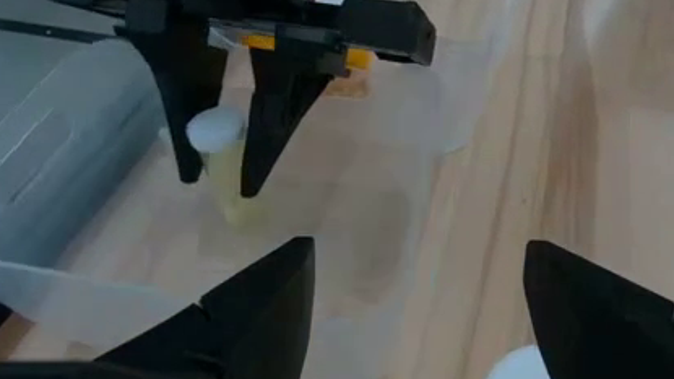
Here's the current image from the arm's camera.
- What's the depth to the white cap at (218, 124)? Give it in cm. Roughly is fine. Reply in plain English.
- The estimated depth of the white cap at (218, 124) from the camera is 25 centimeters.
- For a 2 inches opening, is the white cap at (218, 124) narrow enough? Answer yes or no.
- Yes.
